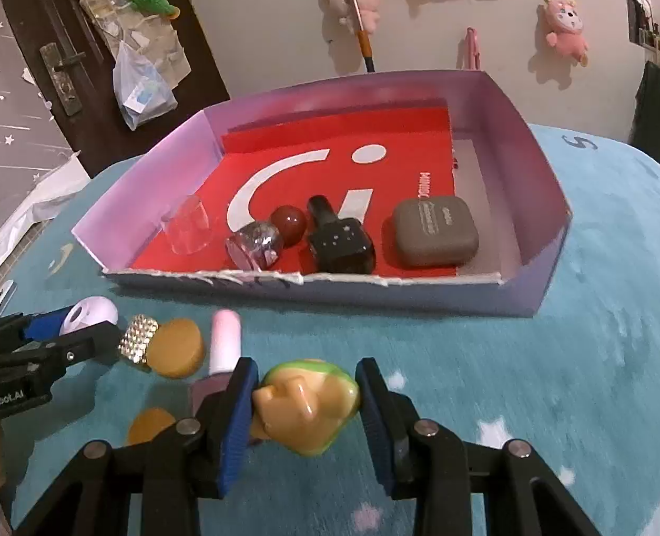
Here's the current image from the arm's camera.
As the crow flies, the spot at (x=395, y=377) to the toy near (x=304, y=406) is 2.5 in.
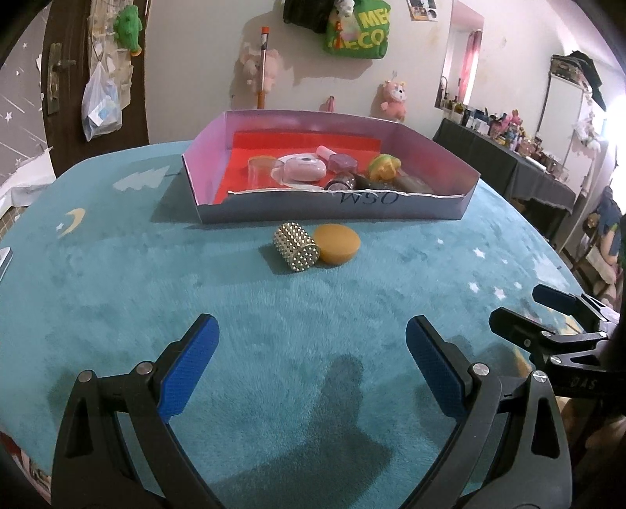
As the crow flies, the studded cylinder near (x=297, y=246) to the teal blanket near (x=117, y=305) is 5.6 in.
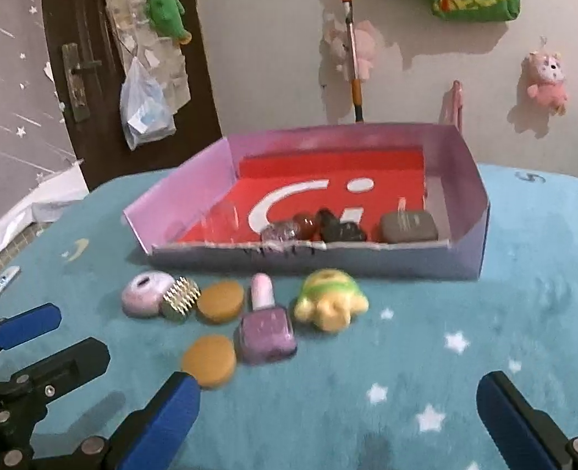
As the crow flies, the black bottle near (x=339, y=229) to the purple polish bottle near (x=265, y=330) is 4.6 in.
